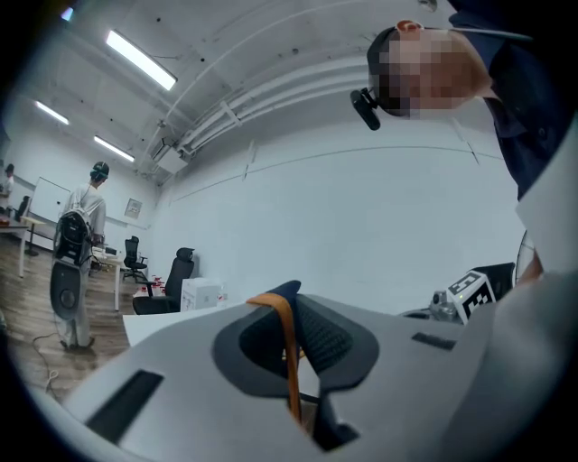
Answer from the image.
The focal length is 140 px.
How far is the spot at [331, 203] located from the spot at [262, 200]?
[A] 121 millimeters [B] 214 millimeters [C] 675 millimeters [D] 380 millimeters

[C] 675 millimeters

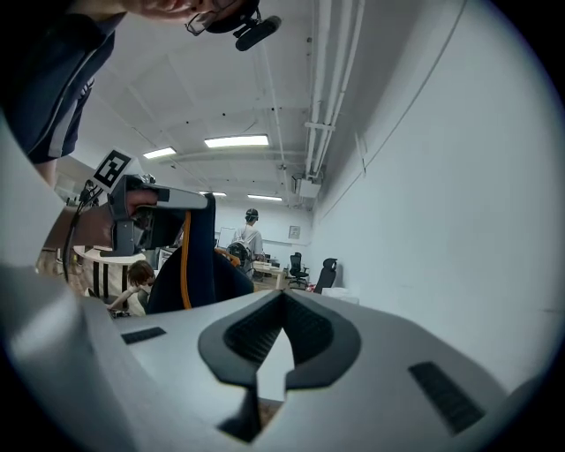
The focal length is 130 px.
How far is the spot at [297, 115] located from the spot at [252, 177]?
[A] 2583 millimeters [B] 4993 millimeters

[A] 2583 millimeters

